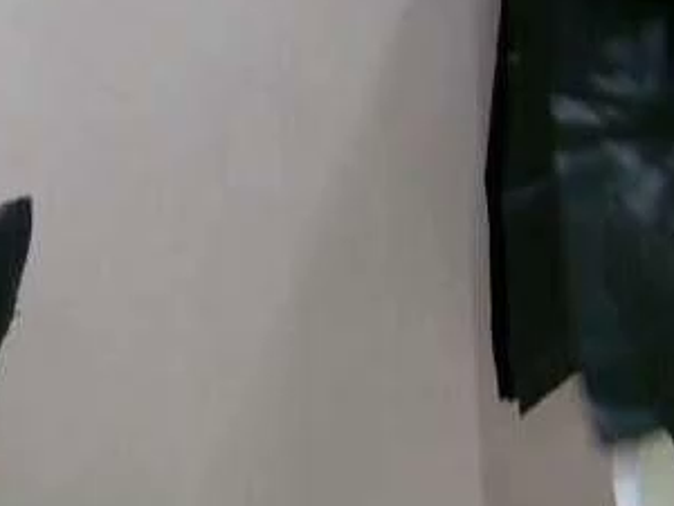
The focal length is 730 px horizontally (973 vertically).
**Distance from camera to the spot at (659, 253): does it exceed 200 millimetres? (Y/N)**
N

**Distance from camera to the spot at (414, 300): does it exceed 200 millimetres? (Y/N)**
Y

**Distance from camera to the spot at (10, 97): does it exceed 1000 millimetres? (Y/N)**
N

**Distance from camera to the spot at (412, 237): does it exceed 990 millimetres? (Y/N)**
N

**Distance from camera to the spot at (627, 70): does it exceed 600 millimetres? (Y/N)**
N

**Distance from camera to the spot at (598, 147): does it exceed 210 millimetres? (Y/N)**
Y

